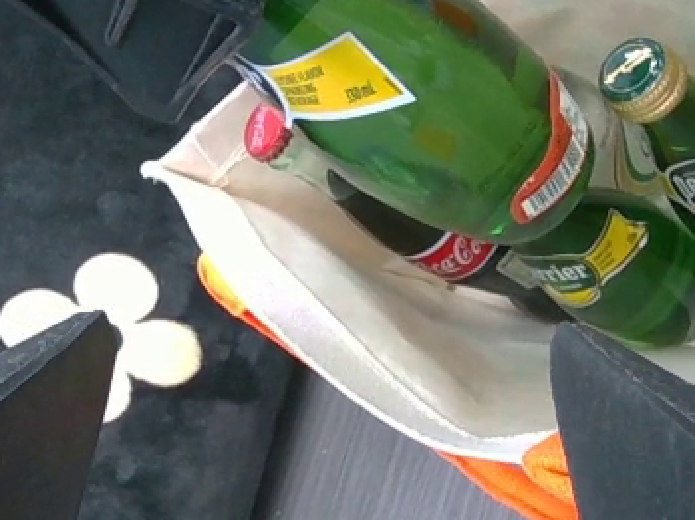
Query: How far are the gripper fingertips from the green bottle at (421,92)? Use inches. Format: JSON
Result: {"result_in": 3.3}
